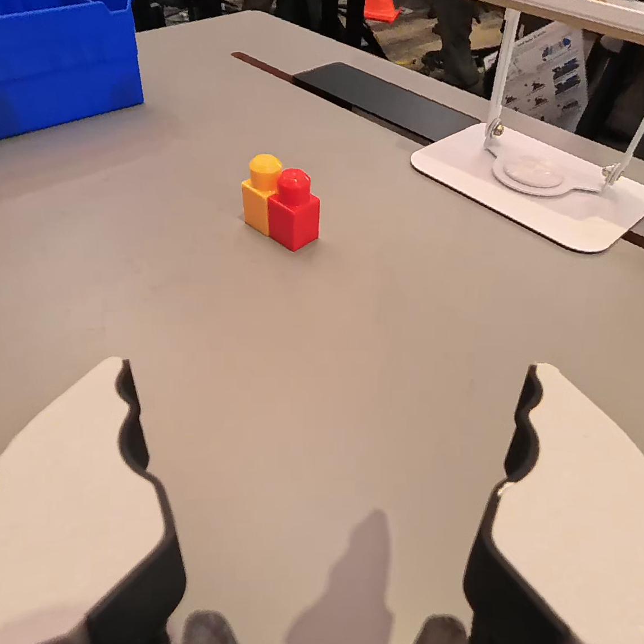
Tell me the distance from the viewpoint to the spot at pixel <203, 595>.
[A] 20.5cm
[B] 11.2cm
[A]
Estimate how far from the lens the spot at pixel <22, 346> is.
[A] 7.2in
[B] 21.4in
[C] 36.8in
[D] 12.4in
[D]
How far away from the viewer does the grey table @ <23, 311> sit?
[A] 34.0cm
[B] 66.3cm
[A]
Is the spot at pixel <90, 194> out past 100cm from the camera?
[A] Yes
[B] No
[B]
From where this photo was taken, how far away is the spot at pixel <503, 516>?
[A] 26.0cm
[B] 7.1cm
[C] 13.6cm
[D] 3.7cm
[B]
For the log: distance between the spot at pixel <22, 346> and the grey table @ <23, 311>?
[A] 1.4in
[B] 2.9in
[A]
